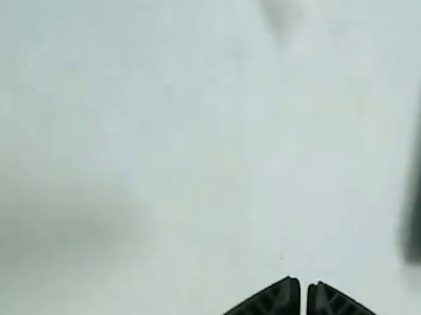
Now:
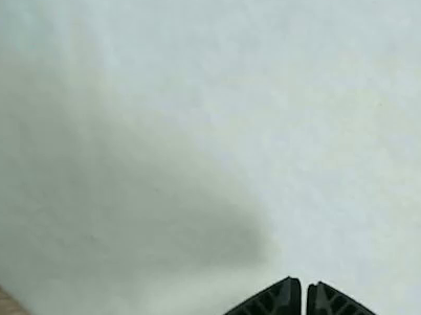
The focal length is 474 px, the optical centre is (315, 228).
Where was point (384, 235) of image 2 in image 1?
[196, 263]
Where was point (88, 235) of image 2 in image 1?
out of view
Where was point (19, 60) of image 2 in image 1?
out of view
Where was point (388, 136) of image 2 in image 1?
[170, 183]
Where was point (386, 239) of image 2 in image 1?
[199, 265]
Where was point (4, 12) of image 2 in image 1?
out of view
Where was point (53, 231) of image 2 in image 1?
out of view
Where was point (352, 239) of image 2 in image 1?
[167, 273]
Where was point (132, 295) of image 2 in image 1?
out of view
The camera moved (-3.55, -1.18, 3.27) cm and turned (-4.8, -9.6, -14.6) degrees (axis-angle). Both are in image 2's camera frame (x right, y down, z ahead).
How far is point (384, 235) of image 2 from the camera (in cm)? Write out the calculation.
Same point in image 1: (196, 263)
Lens distortion: small
Without the rotation = (196, 263) rotated by (4.8, 9.6, 14.6) degrees = (277, 203)
Parallax in x = 277 - 384 = -107 px
Pixels from centre = 277 - 315 = -38 px
Depth = (focal length * move right - pixels from centre * move ahead) / parallax = (474 * (-3.55) - (-38) * 3.27) / (-107) = (-1682.7 - (-124.26)) / (-107) = -1558.44 / (-107) = 14.6 cm
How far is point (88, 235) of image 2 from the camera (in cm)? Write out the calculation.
Same point in image 1: out of view, so can't triangulate
Depth by eye ~ 12.1 cm
